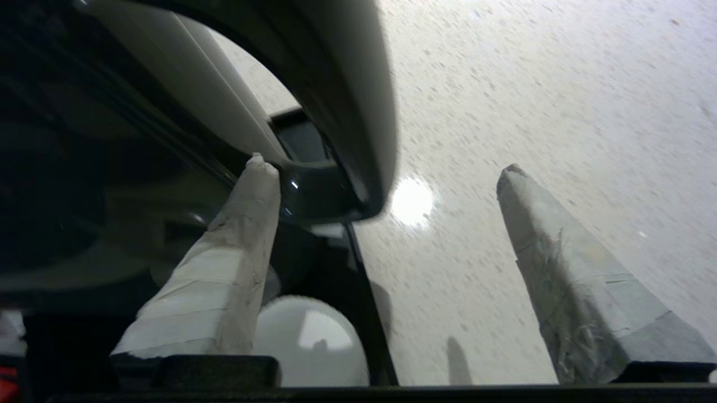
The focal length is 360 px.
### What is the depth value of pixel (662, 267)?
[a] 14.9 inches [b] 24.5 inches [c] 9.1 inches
[c] 9.1 inches

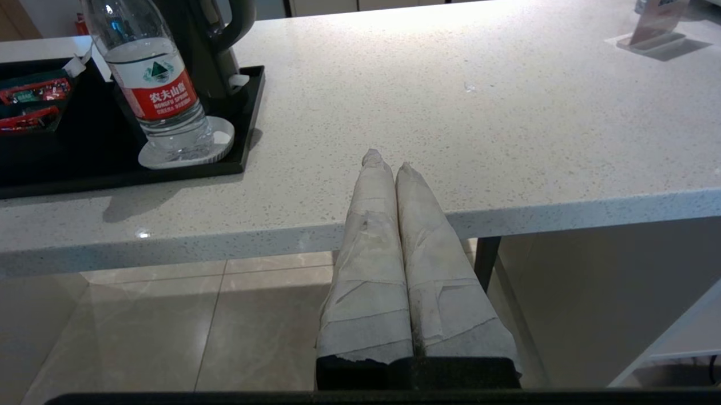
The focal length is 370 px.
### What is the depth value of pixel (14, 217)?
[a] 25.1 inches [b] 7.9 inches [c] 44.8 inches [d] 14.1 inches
[d] 14.1 inches

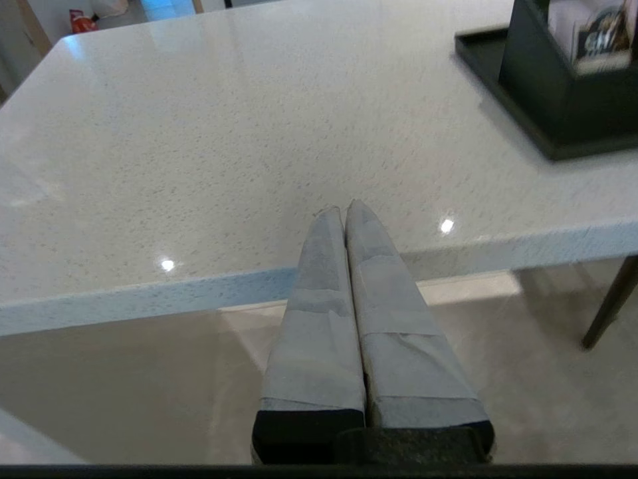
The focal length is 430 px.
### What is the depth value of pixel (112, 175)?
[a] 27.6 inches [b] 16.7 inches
[b] 16.7 inches

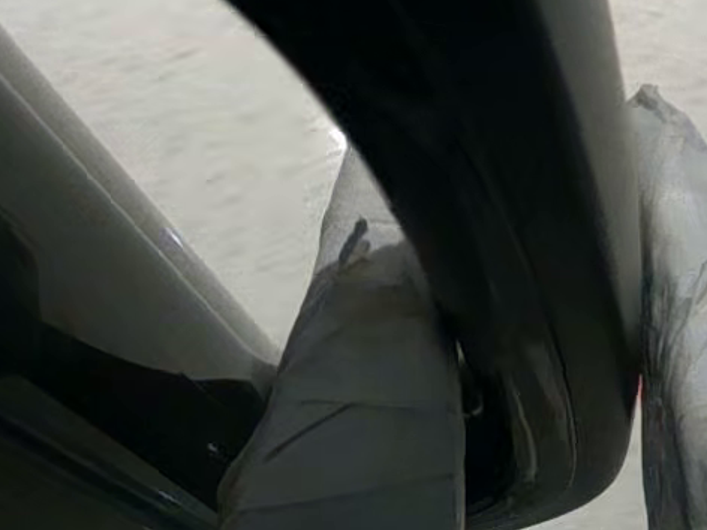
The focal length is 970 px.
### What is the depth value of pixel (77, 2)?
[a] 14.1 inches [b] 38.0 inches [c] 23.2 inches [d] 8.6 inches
[a] 14.1 inches

